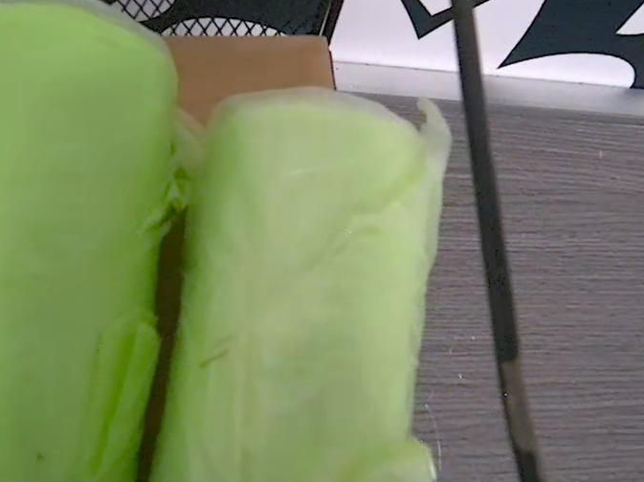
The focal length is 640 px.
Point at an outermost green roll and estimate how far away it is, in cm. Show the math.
Location: (302, 348)
Edges: (157, 436), (435, 475)
Size in pixels = sqrt((435 - 157)**2 + (475 - 436)**2) = 281 px
Actual size ~ 4.6 cm
Depth = focal length * actual size / size in pixels = 640 * 4.6 / 281 = 10.5 cm
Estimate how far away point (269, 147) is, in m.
0.117
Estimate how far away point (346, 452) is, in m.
0.102
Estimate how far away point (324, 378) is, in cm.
10.5
